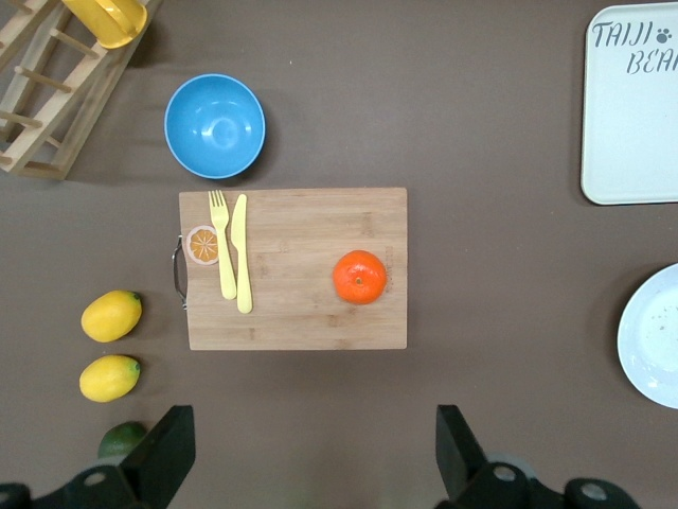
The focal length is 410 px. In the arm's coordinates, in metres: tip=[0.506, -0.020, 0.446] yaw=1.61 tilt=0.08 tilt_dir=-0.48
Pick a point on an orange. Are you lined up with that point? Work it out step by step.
Orange: at (358, 275)
Spot straight below the gripper: (346, 258)
Gap right in the image ≈ 0.015 m
Gap up in the image ≈ -0.021 m
Image right, in the arm's axes = (cos(yaw), sin(yaw)) = (cos(1.61), sin(1.61)) = (-0.039, 0.999)
Image up, in the arm's axes = (-sin(yaw), cos(yaw)) = (-0.999, -0.039)
Move = gap right · image right + gap up · image up = 0.015 · (-0.039, 0.999) + (-0.021) · (-0.999, -0.039) = (0.020, 0.016) m
New position = tip + move = (0.506, -0.020) + (0.020, 0.016) = (0.526, -0.004) m
Distance to move = √(0.020² + 0.016²) = 0.026 m
Lined up (within 0.02 m)? 0.026 ≥ 0.02, so no
